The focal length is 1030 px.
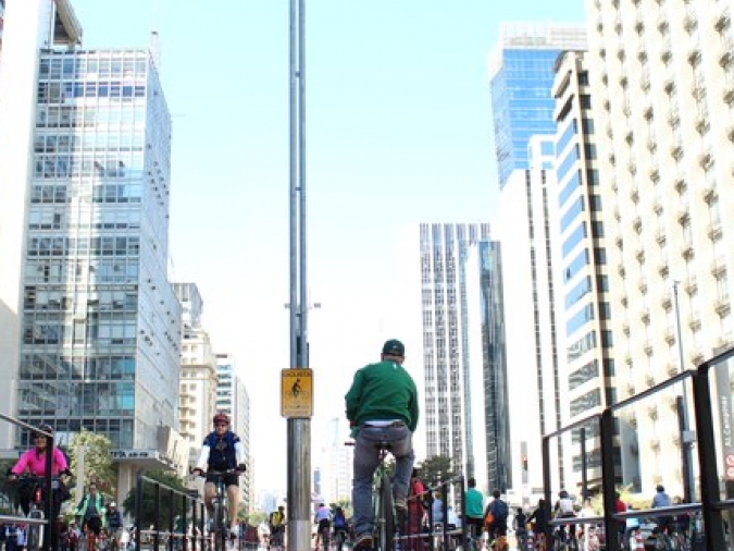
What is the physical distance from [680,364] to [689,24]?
2099 cm

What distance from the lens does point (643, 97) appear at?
7003 cm

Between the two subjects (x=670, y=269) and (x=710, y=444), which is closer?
(x=710, y=444)

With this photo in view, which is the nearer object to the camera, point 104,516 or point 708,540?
point 708,540

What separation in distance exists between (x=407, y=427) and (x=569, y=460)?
4.90 ft

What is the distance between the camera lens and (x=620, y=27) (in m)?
76.1

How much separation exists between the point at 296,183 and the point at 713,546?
11122 mm

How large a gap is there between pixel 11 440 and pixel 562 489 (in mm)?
7919

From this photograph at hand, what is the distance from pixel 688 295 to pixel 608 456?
55.9 meters

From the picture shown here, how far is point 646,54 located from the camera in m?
69.7

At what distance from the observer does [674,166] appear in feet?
209

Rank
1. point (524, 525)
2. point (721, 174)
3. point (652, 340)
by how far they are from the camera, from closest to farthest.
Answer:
point (524, 525), point (721, 174), point (652, 340)

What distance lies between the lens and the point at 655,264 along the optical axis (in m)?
67.5

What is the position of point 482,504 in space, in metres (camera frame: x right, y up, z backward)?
(2.00, -3.98, -17.95)

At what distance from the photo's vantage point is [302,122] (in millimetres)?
16818

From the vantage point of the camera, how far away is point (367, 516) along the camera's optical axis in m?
9.20

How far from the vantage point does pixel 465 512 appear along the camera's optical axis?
1501cm

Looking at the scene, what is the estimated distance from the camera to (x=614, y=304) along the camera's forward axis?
7624cm

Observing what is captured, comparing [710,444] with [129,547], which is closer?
[710,444]

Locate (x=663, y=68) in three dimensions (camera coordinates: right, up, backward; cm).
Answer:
(1879, 1314, -6610)

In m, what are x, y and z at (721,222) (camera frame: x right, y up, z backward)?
(19.06, 2.84, -56.27)

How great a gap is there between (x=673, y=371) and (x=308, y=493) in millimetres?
53680

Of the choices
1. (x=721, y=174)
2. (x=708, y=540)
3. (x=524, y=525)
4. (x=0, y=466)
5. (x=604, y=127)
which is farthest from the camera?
(x=604, y=127)
